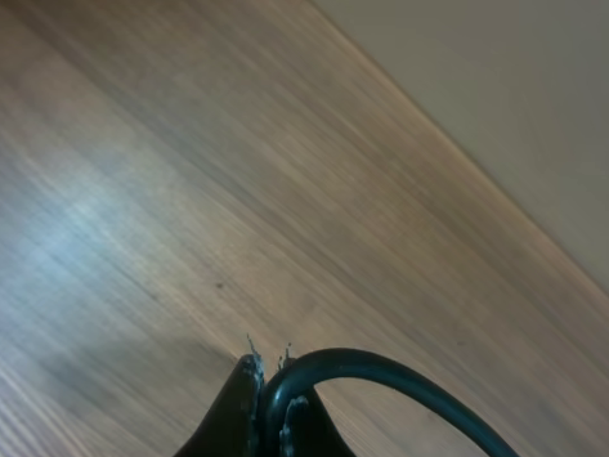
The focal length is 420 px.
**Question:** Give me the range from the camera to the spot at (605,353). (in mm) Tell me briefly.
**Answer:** Looks like 546 millimeters.

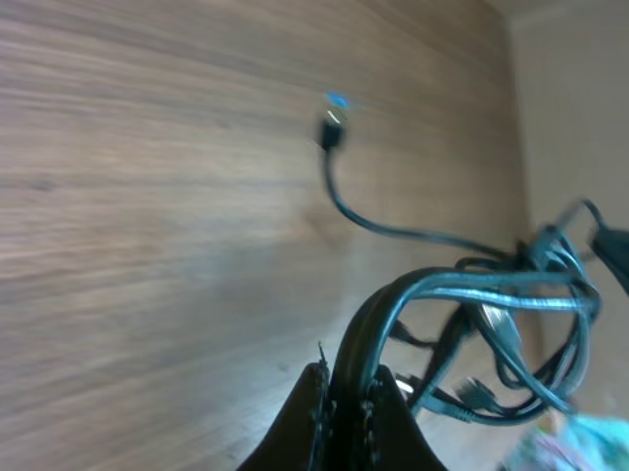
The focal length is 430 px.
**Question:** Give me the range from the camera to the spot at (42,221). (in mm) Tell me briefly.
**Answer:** Looks like 271 millimeters.

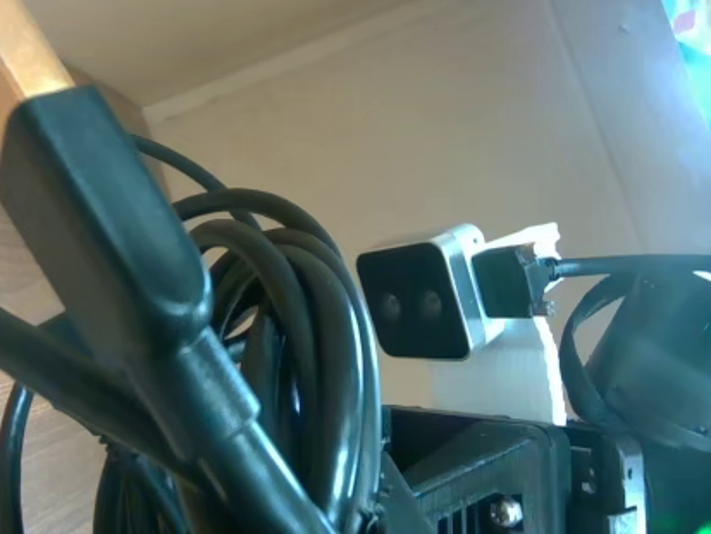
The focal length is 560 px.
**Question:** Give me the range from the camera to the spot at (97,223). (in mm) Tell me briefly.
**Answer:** Looks like 60 millimeters.

